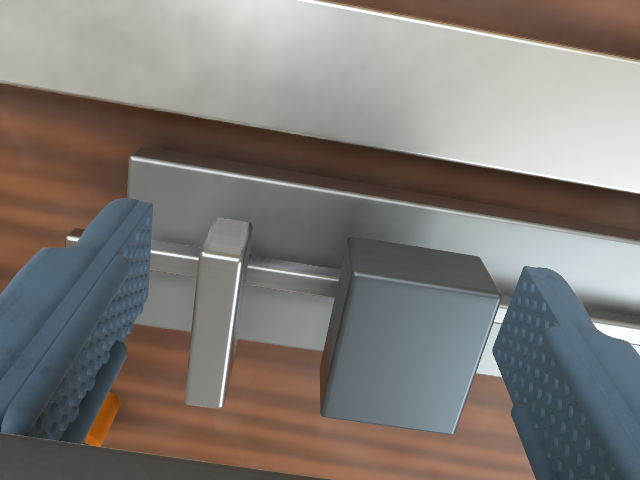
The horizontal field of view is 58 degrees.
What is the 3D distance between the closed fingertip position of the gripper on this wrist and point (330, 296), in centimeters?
8.3

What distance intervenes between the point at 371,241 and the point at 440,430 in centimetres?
7.2

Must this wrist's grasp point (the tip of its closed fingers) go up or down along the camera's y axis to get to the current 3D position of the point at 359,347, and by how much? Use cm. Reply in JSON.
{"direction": "down", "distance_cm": 2.5}

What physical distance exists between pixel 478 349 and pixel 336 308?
5.0 centimetres

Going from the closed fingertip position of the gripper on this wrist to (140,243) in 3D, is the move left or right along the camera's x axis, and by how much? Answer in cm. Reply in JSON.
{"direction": "left", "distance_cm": 4.6}

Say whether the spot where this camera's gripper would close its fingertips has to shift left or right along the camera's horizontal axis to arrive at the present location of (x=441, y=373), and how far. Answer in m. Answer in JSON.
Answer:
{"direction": "right", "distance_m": 0.038}

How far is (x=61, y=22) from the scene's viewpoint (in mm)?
208

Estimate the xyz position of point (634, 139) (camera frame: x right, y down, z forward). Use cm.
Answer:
(12.2, -3.9, 22.6)

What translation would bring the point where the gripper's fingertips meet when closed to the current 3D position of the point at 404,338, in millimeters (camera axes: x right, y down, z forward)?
(25, 22, 40)

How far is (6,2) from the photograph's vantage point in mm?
205

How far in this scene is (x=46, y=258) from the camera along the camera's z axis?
112 millimetres

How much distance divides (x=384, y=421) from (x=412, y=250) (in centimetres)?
6.2

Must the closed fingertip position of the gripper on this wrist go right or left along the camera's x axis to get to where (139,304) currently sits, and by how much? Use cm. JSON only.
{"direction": "left", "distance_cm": 4.9}

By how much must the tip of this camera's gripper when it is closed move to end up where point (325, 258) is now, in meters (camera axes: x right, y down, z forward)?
(-0.001, -0.003, 0.086)

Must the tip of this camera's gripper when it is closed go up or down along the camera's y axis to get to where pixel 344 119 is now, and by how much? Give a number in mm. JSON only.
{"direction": "up", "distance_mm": 57}

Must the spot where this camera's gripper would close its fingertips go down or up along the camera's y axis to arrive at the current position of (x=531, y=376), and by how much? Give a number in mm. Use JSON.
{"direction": "down", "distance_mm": 21}

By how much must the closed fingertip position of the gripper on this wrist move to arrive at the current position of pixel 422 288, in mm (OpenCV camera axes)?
(29, 5, 32)

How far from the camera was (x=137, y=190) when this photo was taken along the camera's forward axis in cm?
22.7

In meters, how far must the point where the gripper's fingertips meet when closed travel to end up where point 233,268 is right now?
0.040

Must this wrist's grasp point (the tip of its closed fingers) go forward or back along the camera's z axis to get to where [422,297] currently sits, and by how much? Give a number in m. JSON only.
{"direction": "forward", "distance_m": 0.034}
